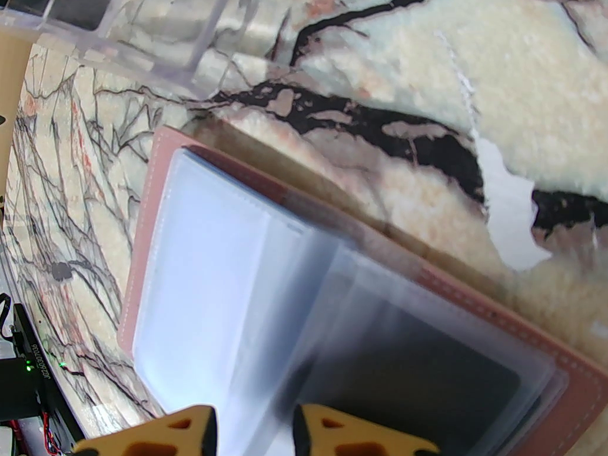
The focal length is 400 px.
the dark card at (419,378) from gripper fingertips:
4 cm
